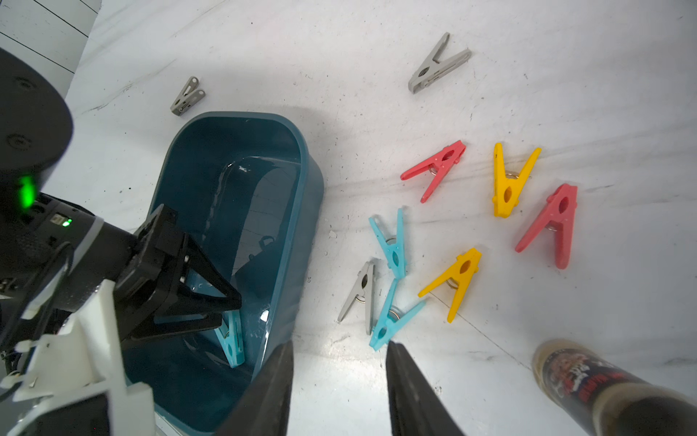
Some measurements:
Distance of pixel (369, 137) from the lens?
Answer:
Roughly 24.7 centimetres.
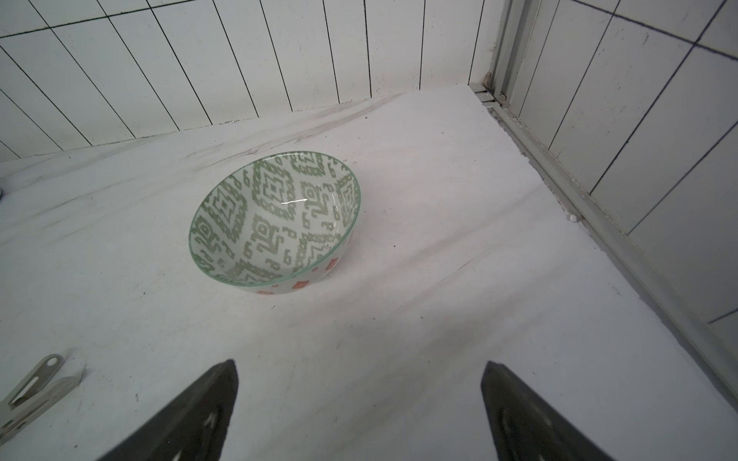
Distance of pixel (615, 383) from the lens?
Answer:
Roughly 14.2 centimetres.
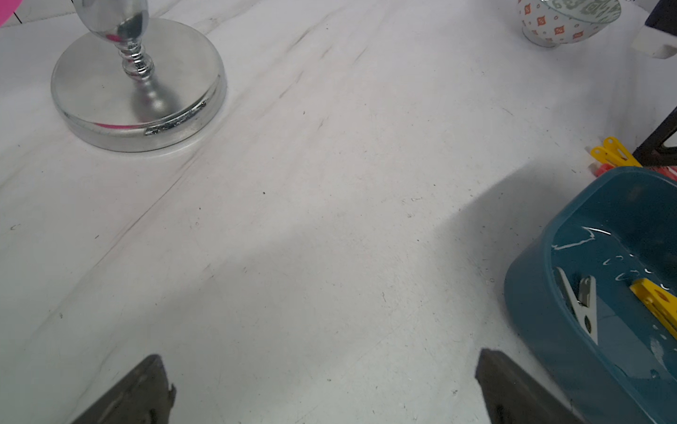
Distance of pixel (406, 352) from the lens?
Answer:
Roughly 23.0 centimetres.
